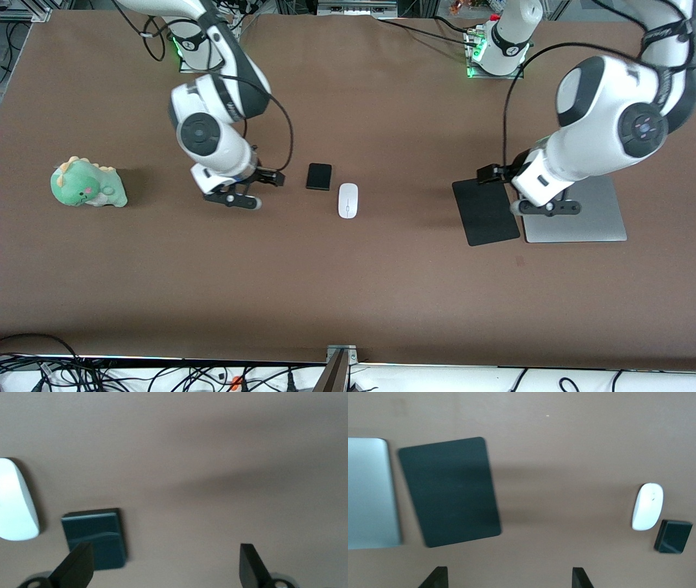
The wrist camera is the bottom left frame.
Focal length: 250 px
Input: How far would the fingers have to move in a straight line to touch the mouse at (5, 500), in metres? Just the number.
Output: 0.251
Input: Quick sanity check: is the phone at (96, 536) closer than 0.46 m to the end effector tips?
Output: Yes.
